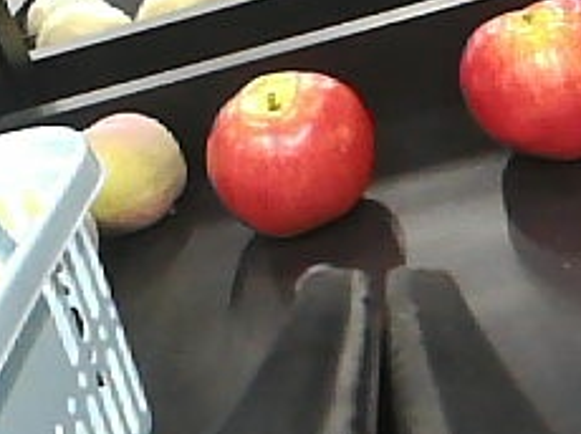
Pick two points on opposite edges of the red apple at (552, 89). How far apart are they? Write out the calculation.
True size ~ 8.9 cm
Edge pixels: (525, 9), (575, 157)
Size in the image = sqrt((575 - 525)**2 + (157 - 9)**2) = 156 px
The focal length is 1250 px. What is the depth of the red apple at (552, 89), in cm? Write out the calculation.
Depth = focal length * true size / size in the image = 1250 * 8.9 / 156 = 71.3 cm
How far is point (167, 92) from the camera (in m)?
0.83
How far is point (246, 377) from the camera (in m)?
0.62
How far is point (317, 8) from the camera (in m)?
0.92
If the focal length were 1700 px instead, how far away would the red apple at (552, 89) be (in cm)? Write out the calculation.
Depth = focal length * true size / size in the image = 1700 * 8.9 / 156 = 97.0 cm
